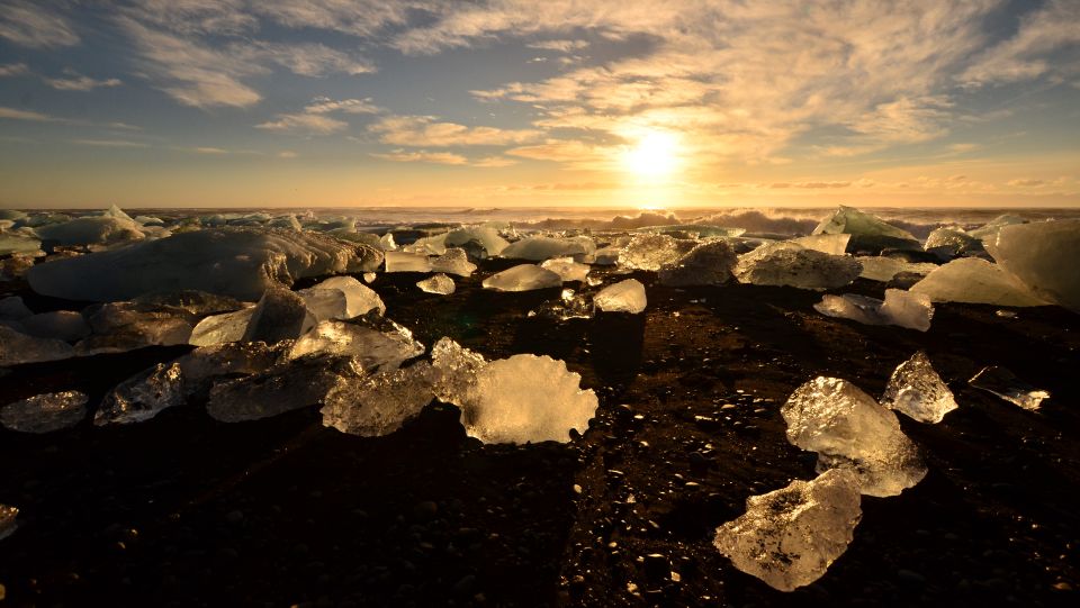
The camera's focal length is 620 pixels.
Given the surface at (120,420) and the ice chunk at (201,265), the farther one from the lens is the ice chunk at (201,265).
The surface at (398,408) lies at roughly 2.12 m from the camera.
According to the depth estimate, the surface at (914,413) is 2.15 m from the camera.
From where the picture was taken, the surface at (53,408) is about 2.15 m away.
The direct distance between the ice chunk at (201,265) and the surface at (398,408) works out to 2.51 m.
